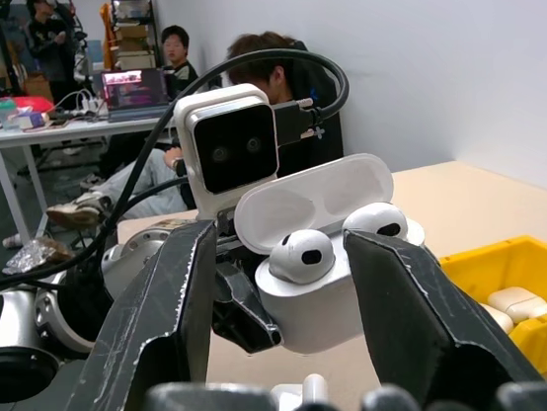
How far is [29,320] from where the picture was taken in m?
0.278

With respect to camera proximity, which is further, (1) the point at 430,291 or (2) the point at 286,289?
(2) the point at 286,289

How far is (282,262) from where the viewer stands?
143 millimetres

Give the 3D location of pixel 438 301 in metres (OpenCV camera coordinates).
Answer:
(0.027, 0.016, 0.065)

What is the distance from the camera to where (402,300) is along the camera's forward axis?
0.072 m

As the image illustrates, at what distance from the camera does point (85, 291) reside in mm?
273

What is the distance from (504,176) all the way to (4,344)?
864mm

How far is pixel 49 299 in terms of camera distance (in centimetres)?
27.2

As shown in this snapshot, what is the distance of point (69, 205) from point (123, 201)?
3.050ft

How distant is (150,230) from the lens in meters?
0.273

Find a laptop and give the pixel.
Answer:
[127,87]

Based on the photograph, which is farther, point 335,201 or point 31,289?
point 31,289

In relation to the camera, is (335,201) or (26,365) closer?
(335,201)

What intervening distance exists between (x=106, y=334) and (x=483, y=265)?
445mm

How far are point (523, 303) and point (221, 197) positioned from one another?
0.380 metres

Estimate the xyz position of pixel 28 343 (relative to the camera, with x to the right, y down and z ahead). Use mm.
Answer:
(-176, 99, 267)

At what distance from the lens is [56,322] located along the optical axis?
267 mm

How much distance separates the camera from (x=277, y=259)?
146 mm

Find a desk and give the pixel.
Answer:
(63,125)
